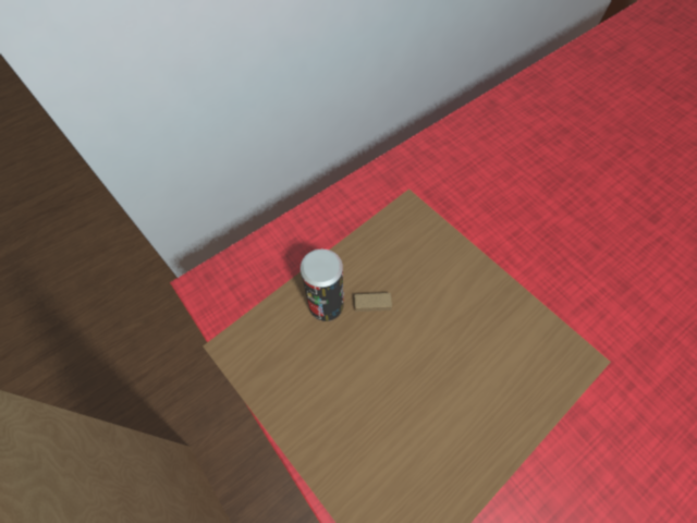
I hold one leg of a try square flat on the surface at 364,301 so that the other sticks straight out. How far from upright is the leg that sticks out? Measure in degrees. Approximately 1°
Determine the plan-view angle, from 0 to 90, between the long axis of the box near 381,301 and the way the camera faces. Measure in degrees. Approximately 87°
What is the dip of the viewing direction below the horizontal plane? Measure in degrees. Approximately 63°
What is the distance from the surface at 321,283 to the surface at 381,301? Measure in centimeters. Approximately 14.4 centimeters
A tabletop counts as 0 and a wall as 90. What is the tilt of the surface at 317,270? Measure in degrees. Approximately 0°
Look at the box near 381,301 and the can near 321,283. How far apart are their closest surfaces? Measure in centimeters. Approximately 1.7 centimeters
